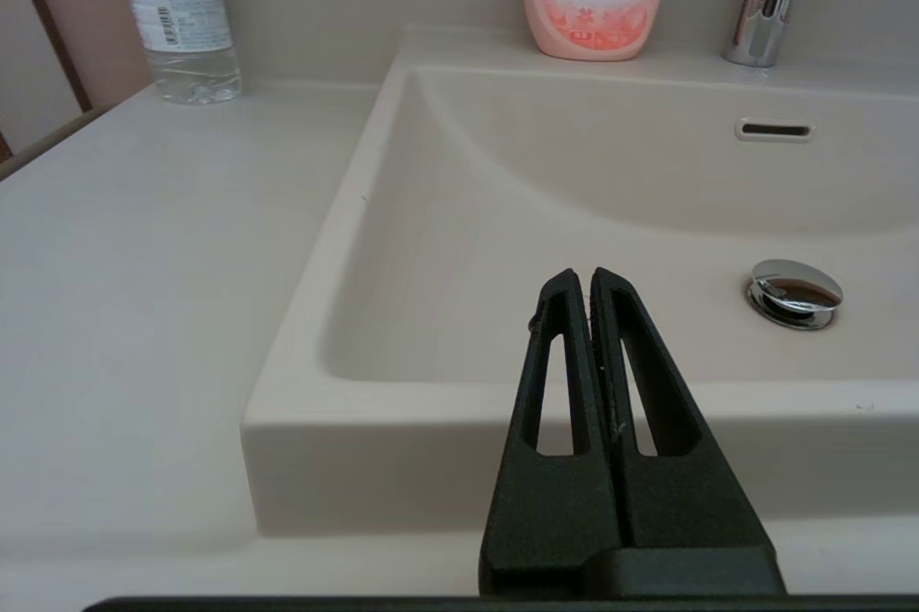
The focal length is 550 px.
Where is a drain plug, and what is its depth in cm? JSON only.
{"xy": [795, 292], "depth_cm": 39.7}
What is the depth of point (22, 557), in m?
0.171
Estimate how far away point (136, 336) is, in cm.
24.7
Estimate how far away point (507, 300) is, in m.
0.338
